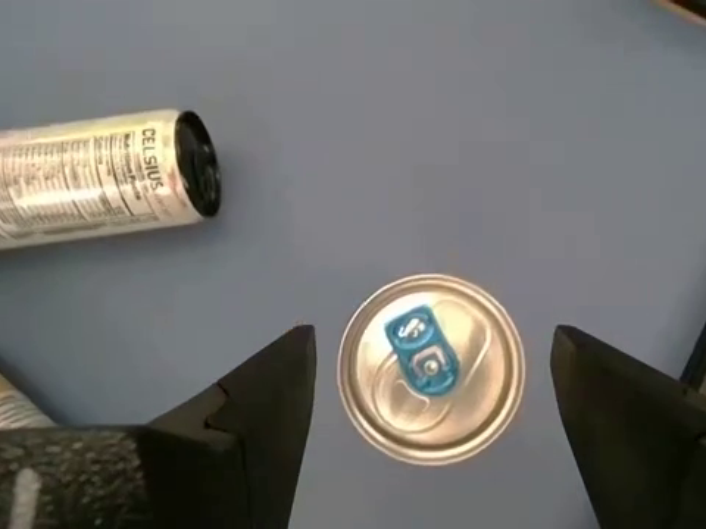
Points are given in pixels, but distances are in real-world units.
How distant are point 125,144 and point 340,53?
13.0 centimetres

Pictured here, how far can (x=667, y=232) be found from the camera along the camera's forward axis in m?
0.255

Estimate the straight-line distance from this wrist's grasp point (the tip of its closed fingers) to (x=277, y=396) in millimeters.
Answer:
45

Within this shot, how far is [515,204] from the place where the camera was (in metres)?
0.264

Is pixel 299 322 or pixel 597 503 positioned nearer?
pixel 597 503

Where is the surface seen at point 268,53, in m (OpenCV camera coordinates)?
(-0.049, -0.124, 0.283)

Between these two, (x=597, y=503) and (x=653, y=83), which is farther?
(x=653, y=83)

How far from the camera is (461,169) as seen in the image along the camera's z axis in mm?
268

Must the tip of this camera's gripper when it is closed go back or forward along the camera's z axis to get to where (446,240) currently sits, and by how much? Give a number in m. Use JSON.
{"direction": "forward", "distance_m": 0.158}

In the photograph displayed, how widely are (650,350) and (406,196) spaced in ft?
0.531

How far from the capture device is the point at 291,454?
0.086 meters

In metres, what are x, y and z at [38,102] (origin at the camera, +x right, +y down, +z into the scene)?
(-0.182, -0.095, 0.292)

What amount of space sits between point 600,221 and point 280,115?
0.194m

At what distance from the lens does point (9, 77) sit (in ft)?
0.968

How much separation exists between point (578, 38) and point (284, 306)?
23.2 cm

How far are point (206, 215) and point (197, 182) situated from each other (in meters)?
0.016

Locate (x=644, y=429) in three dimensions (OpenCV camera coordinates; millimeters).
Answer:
(44, 25, 67)

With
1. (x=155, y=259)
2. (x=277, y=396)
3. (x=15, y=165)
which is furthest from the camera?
(x=155, y=259)

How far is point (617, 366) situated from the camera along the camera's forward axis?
0.078 m

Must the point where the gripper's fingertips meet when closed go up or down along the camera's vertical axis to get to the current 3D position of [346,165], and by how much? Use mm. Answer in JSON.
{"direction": "up", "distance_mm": 75}

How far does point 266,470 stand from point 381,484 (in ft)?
0.675

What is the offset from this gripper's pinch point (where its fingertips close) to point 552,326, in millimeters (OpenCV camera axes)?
(91, 16, 148)

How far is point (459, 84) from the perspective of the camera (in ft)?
0.893

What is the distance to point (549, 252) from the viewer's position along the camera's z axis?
26.0cm

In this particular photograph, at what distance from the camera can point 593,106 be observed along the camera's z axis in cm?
26.5

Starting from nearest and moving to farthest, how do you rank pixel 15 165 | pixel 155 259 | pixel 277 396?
1. pixel 277 396
2. pixel 15 165
3. pixel 155 259

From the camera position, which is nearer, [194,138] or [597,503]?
[597,503]
